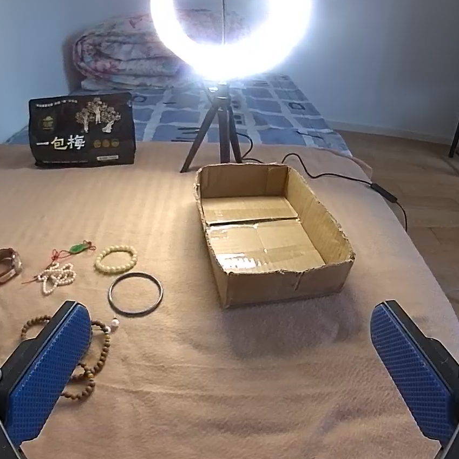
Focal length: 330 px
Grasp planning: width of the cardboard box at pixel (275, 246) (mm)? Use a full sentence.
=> The width of the cardboard box at pixel (275, 246) is 186 mm.
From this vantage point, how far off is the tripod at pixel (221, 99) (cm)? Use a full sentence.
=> The range from the camera to the tripod at pixel (221, 99) is 58.6 cm.
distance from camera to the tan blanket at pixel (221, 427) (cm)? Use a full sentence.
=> Relative to the camera, the tan blanket at pixel (221, 427) sits at a depth of 26.6 cm.
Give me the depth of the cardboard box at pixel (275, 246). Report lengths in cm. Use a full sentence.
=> Seen from the camera, the cardboard box at pixel (275, 246) lies at a depth of 48.7 cm.
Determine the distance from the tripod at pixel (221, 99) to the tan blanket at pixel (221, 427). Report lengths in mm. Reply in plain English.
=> Straight-line distance, the tripod at pixel (221, 99) to the tan blanket at pixel (221, 427): 515 mm.
